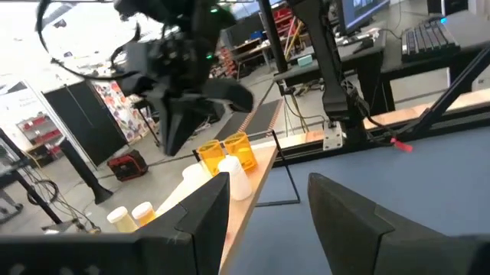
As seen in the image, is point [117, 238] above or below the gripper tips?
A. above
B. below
B
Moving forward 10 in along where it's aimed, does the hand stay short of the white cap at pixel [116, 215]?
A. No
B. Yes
A
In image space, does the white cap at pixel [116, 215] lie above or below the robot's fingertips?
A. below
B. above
A
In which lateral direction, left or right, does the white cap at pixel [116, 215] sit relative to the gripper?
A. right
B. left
B
